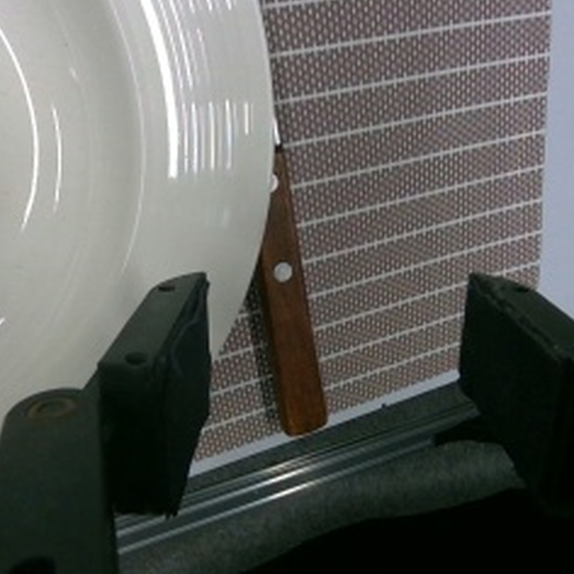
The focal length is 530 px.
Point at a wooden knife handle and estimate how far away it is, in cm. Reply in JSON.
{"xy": [278, 268], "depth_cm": 16.0}
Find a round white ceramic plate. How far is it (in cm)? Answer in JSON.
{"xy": [25, 144], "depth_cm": 12.6}
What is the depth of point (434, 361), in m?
0.21
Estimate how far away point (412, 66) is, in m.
0.16
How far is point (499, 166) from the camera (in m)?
0.19
